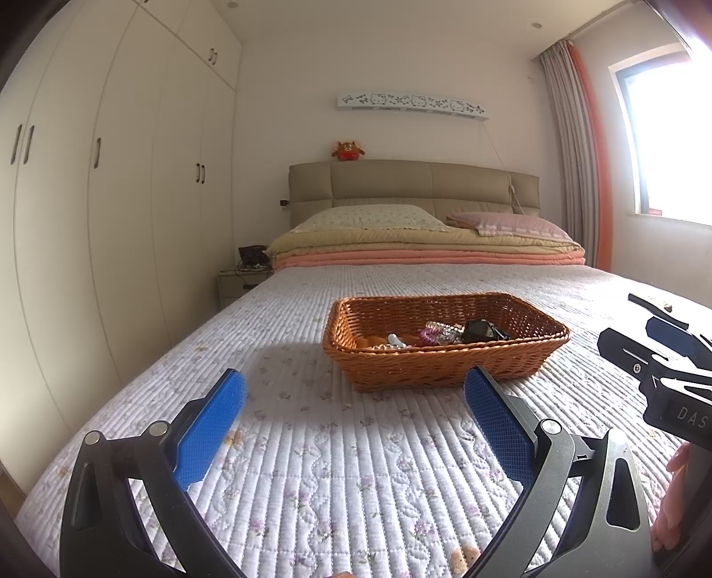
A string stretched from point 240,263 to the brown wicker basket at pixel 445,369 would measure 1.88 m.
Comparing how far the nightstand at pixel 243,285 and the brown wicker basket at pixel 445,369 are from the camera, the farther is the nightstand.
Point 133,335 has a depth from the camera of 0.87 m.
